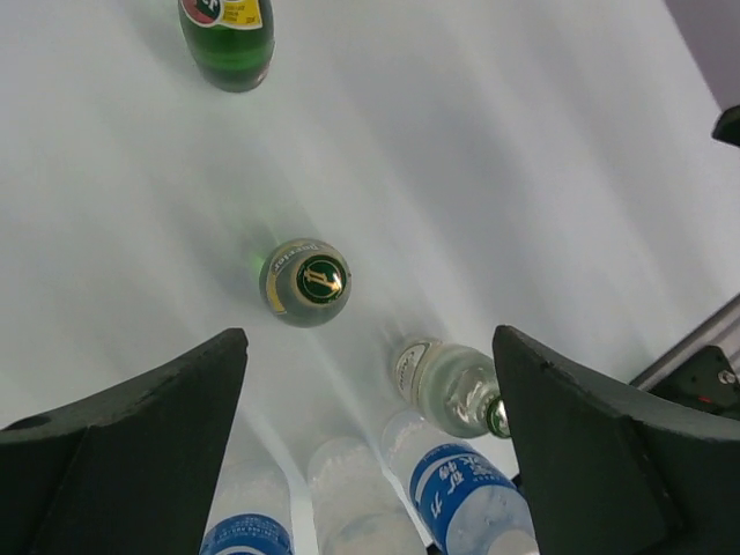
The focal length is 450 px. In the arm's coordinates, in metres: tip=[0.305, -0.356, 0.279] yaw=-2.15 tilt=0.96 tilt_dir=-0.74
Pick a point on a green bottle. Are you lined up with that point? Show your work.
Green bottle: pixel (229, 34)
Spot straight below the gripper: (307, 317)
Error right in the image ≈ -0.061 m
Error up in the image ≈ 0.196 m
Image right, in the arm's axes = (cos(yaw), sin(yaw)) = (cos(-2.15), sin(-2.15)) = (-0.547, -0.837)
Image up, in the arm's axes = (-sin(yaw), cos(yaw)) = (0.837, -0.547)
Move = error right × image right + error up × image up = -0.061 × (-0.547, -0.837) + 0.196 × (0.837, -0.547) = (0.197, -0.056) m
Goal = tip + move = (0.305, -0.356) + (0.197, -0.056) = (0.502, -0.412) m
Length of the move = √(0.197² + (-0.056)²) = 0.205 m
Lined up (within 0.02 m)? 0.205 ≥ 0.02, so no
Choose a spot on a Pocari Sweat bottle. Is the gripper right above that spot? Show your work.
Pocari Sweat bottle: pixel (361, 517)
Spot straight below the gripper: (307, 317)
Error right in the image ≈ 0.022 m
Error up in the image ≈ -0.119 m
Image right, in the arm's axes = (cos(yaw), sin(yaw)) = (cos(-2.15), sin(-2.15)) = (-0.547, -0.837)
Image up, in the arm's axes = (-sin(yaw), cos(yaw)) = (0.837, -0.547)
Move = error right × image right + error up × image up = 0.022 × (-0.547, -0.837) + (-0.119) × (0.837, -0.547) = (-0.112, 0.047) m
Goal = tip + move = (0.305, -0.356) + (-0.112, 0.047) = (0.193, -0.309) m
Length of the move = √((-0.112)² + 0.047²) = 0.121 m
Lined up (within 0.02 m)? 0.121 ≥ 0.02, so no
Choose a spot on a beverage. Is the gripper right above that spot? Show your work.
Beverage: pixel (474, 511)
Spot straight below the gripper: (307, 317)
Error right in the image ≈ 0.083 m
Error up in the image ≈ -0.109 m
Image right, in the arm's axes = (cos(yaw), sin(yaw)) = (cos(-2.15), sin(-2.15)) = (-0.547, -0.837)
Image up, in the arm's axes = (-sin(yaw), cos(yaw)) = (0.837, -0.547)
Move = error right × image right + error up × image up = 0.083 × (-0.547, -0.837) + (-0.109) × (0.837, -0.547) = (-0.137, -0.010) m
Goal = tip + move = (0.305, -0.356) + (-0.137, -0.010) = (0.168, -0.366) m
Length of the move = √((-0.137)² + (-0.010)²) = 0.137 m
Lined up (within 0.02 m)? 0.137 ≥ 0.02, so no
